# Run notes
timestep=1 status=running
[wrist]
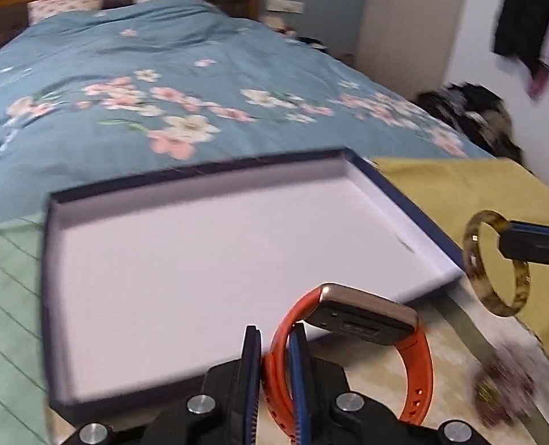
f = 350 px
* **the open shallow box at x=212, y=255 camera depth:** 26.4 centimetres
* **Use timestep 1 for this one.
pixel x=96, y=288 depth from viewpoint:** 22.3 centimetres
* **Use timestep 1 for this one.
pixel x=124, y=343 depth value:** 19.5 centimetres
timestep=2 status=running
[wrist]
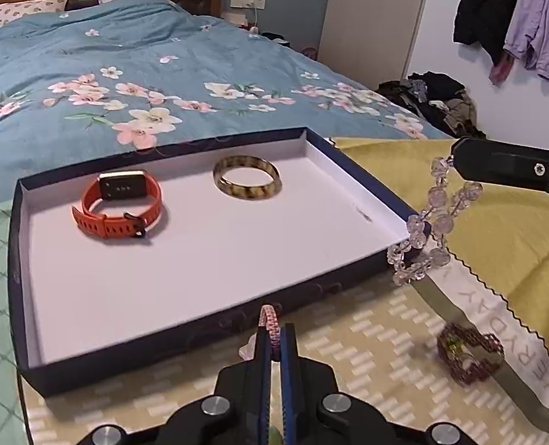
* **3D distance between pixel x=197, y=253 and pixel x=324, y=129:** 49.4 centimetres
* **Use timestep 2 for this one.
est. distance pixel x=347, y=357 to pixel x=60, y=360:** 15.8 centimetres
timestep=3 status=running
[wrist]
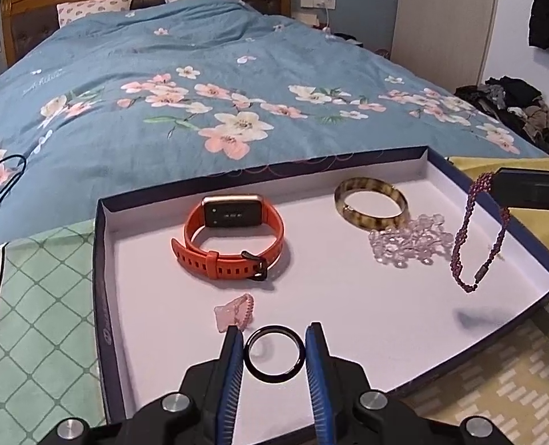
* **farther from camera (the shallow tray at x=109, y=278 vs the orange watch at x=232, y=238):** the orange watch
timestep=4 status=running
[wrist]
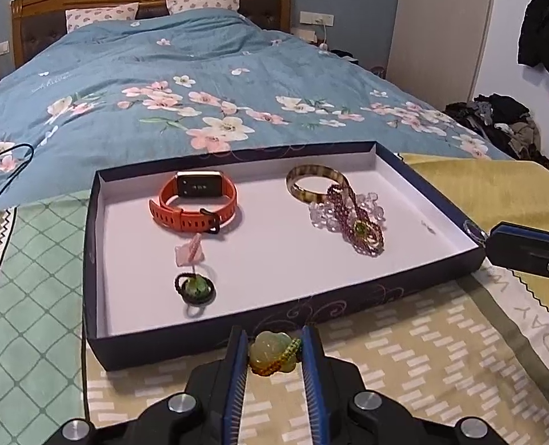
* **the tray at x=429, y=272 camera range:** 22.7 centimetres
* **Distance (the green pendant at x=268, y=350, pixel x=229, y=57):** 137.1 centimetres
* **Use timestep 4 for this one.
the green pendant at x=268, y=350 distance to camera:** 11.8 centimetres
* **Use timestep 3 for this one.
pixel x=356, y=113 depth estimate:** 68.4 centimetres
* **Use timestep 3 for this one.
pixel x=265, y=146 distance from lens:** 48.8 centimetres
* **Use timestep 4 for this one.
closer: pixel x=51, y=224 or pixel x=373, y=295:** pixel x=373, y=295
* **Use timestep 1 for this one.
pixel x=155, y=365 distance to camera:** 18.7 centimetres
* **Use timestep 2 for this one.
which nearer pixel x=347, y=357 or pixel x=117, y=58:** pixel x=347, y=357
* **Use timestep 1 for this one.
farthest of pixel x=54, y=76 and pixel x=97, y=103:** pixel x=54, y=76
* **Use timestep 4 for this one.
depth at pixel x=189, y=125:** 57.4 centimetres
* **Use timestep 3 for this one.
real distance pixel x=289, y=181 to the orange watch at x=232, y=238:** 6.9 centimetres
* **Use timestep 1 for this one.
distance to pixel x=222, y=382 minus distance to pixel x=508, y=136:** -137.7 centimetres
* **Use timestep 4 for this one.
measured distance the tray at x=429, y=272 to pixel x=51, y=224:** 31.0 centimetres
